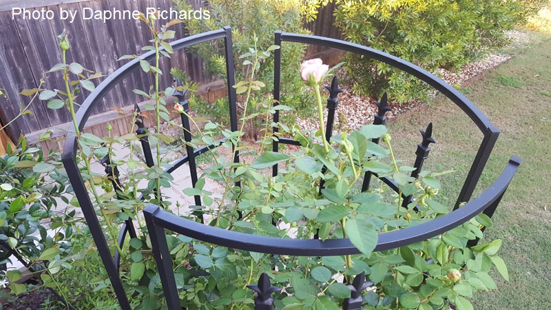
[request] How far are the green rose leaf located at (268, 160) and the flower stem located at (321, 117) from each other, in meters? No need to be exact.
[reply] 0.11 m.
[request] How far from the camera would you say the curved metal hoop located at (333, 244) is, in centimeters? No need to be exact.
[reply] 72 cm.
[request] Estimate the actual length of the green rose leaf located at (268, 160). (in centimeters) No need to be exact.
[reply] 6 cm.
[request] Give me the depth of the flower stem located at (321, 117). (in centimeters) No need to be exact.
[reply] 79 cm.
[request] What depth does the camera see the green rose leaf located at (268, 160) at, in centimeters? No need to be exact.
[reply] 79 cm.
